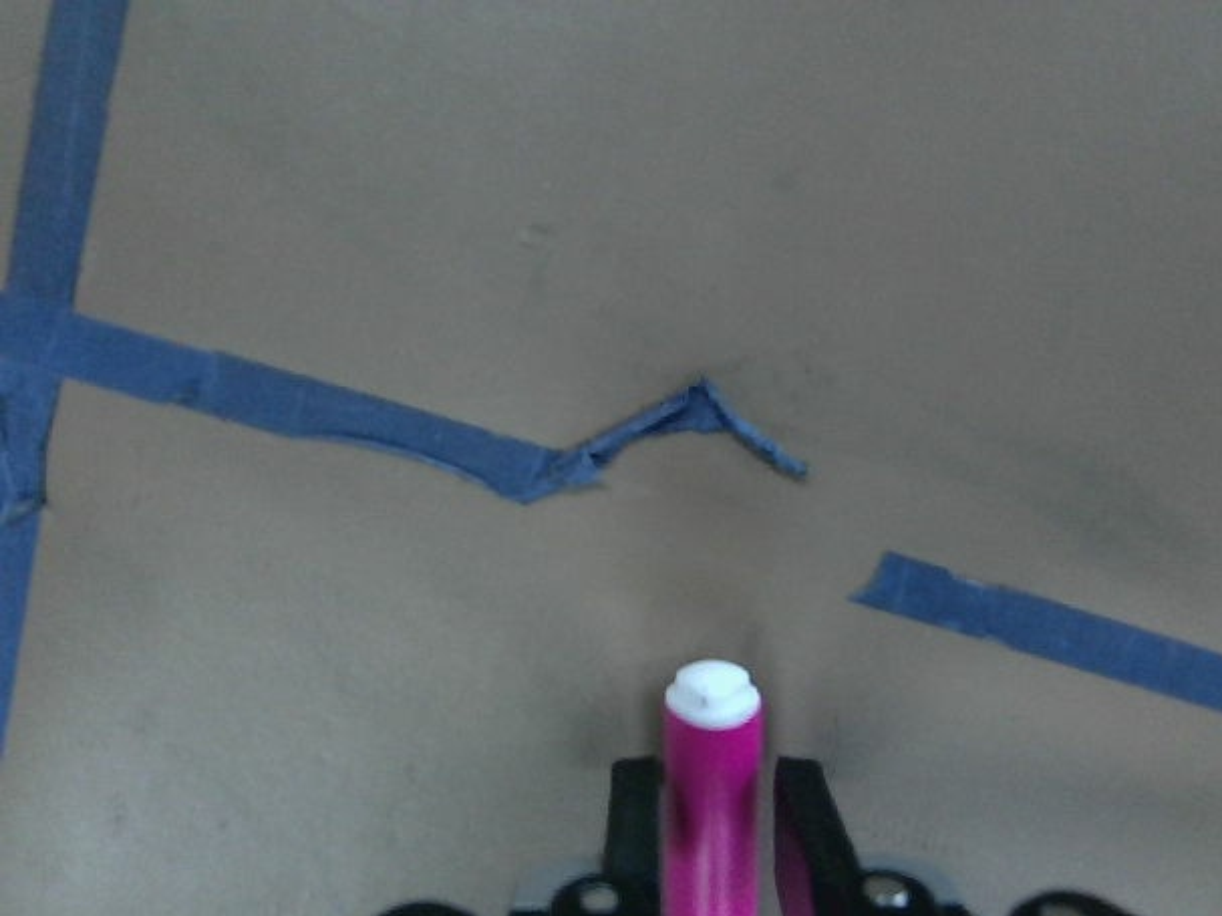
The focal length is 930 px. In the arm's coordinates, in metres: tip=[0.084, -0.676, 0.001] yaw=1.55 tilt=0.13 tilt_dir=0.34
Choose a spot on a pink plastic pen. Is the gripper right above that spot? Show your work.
Pink plastic pen: pixel (715, 886)
Where the gripper would land: (718, 826)
Gap right in the image ≈ -0.002 m
Gap up in the image ≈ -0.001 m
Image right, in the arm's axes = (cos(yaw), sin(yaw)) = (cos(1.55), sin(1.55)) = (0.021, 1.000)
Image up, in the arm's axes = (-sin(yaw), cos(yaw)) = (-1.000, 0.021)
Move = gap right × image right + gap up × image up = -0.002 × (0.021, 1.000) + (-0.001) × (-1.000, 0.021) = (0.001, -0.002) m
Goal = tip + move = (0.084, -0.676) + (0.001, -0.002) = (0.085, -0.678) m
Length of the move = √(0.001² + (-0.002)²) = 0.002 m
Lined up (within 0.02 m)? 0.002 < 0.02, so yes
